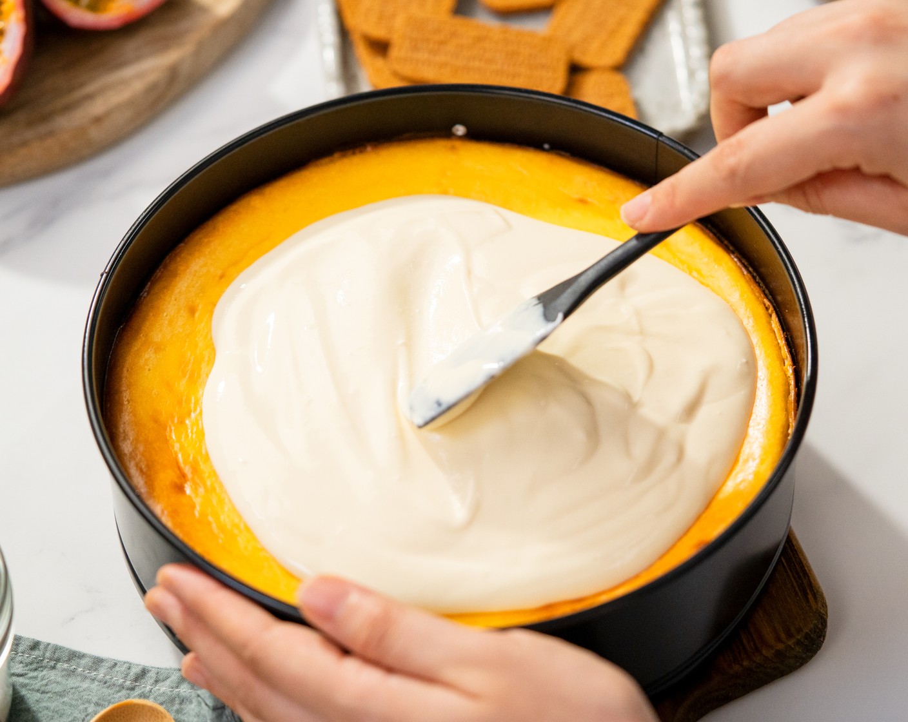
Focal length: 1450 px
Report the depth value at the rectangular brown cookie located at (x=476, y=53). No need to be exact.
548 mm
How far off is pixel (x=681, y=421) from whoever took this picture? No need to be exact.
396 mm
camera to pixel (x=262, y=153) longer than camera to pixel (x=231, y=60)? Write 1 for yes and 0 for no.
0
